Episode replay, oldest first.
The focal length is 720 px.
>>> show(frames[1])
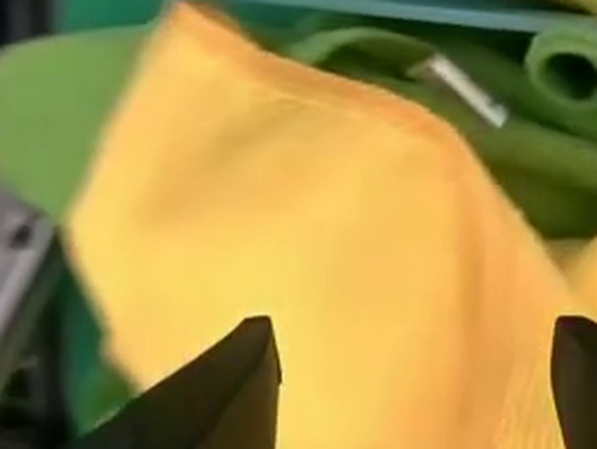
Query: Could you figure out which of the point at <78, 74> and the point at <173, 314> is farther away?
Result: The point at <78, 74>.
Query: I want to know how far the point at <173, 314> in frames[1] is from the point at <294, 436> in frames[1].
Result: 3.7 cm.
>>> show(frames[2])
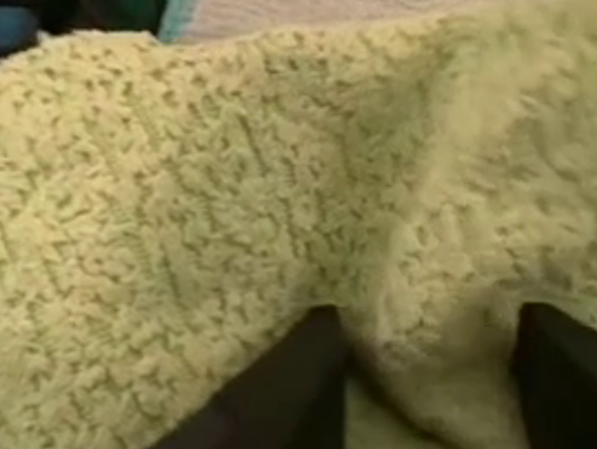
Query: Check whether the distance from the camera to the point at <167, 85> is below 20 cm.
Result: Yes.
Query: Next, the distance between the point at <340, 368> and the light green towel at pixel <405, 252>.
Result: 1.9 cm.
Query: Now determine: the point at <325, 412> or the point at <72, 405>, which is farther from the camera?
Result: The point at <72, 405>.
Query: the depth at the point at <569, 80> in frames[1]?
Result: 14.3 cm.
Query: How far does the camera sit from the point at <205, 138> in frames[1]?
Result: 15.7 cm.
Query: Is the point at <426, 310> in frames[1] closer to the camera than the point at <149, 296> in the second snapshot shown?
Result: No.
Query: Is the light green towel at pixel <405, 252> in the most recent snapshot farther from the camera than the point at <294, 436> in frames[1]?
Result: No.
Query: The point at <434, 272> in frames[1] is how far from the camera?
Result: 13.9 cm.
